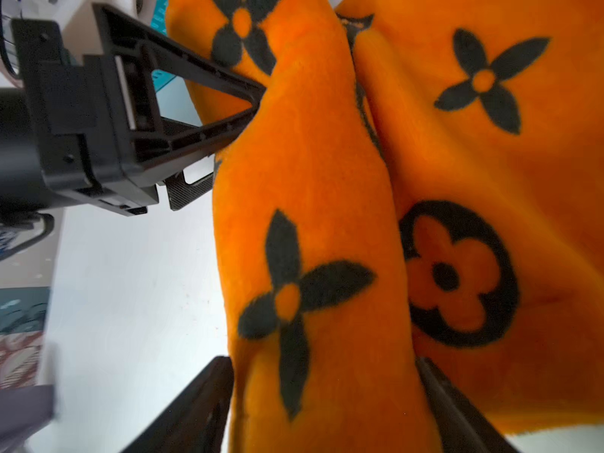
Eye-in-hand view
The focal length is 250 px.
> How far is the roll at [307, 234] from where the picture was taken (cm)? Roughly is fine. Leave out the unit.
9
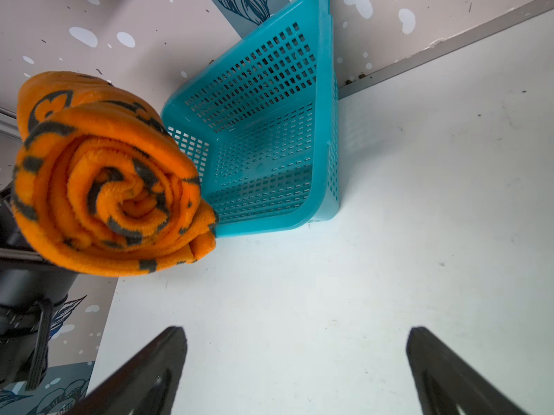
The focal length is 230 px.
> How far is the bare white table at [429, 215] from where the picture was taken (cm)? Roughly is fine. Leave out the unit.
22
